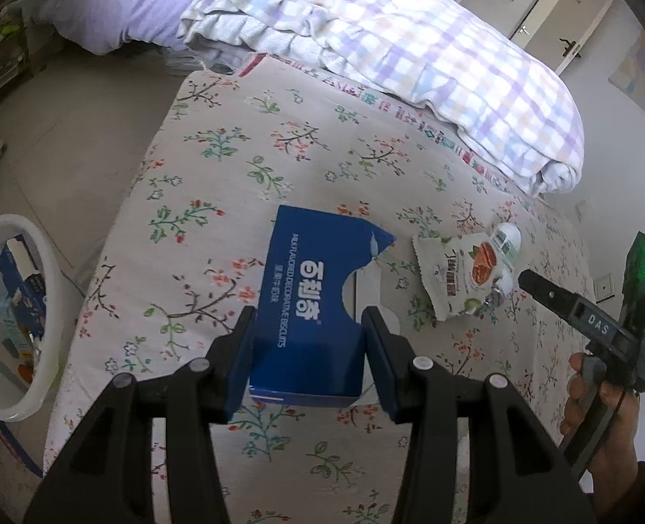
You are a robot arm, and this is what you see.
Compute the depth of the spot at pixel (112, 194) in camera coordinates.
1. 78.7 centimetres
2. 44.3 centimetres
2
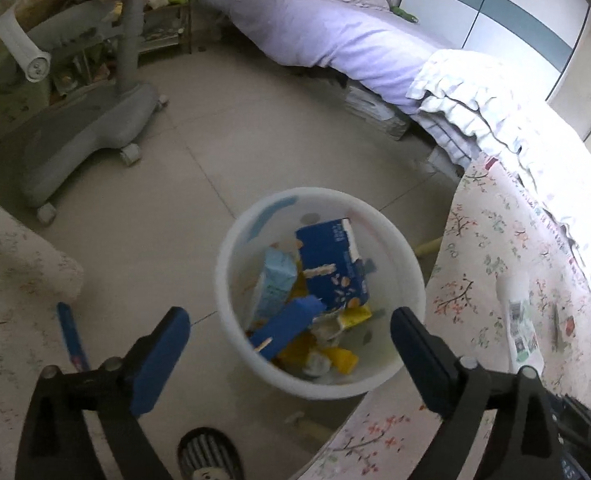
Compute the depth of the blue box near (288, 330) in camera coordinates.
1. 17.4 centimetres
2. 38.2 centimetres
1
